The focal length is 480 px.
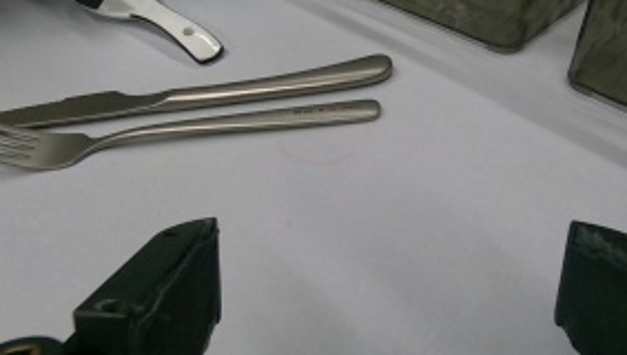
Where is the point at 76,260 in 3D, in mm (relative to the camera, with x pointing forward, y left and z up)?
(180, 87, -31)

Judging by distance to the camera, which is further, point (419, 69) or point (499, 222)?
point (419, 69)

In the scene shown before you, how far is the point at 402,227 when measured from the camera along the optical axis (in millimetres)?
169

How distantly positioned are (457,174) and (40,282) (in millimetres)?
158

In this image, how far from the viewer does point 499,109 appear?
0.676 feet

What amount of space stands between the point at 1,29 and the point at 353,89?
0.808 ft

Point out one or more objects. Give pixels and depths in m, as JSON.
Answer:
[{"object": "steel knife", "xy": [204, 98], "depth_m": 0.234}]

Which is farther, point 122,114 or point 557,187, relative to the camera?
point 122,114

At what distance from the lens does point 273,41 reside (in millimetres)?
272

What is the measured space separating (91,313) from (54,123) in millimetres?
206

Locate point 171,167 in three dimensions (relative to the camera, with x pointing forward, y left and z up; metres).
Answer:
(0.209, 0.060, 0.004)

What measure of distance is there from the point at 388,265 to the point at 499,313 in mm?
38

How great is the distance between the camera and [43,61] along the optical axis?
29.2 centimetres

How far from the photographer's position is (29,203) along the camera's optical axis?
0.206m

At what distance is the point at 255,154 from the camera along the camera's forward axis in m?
0.208

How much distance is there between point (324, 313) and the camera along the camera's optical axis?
0.149 m

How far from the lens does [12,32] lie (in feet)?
1.063

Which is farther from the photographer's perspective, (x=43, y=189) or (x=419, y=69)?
(x=419, y=69)
